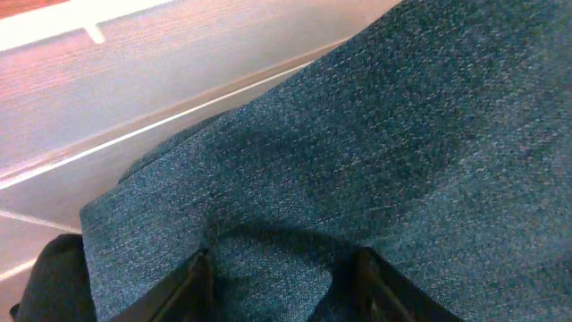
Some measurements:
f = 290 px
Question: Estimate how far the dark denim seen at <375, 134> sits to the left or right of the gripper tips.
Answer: 1 inch to the right

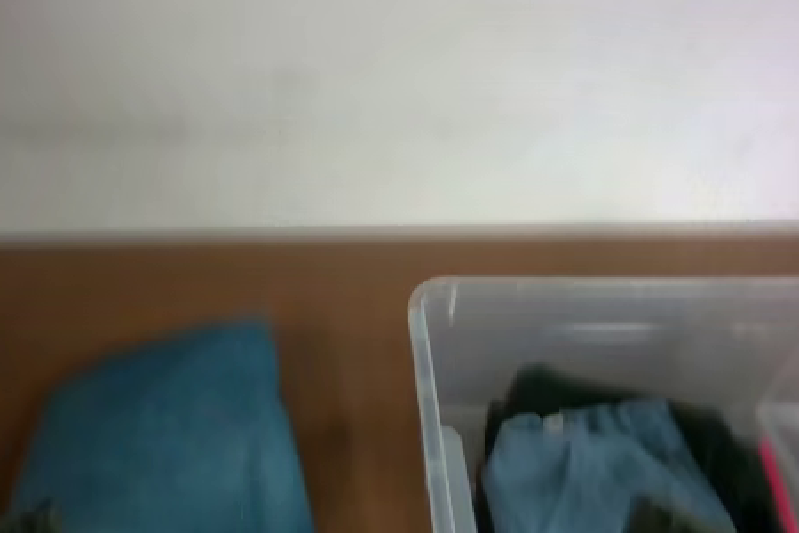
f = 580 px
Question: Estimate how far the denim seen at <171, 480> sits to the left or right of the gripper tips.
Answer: 4 inches to the left

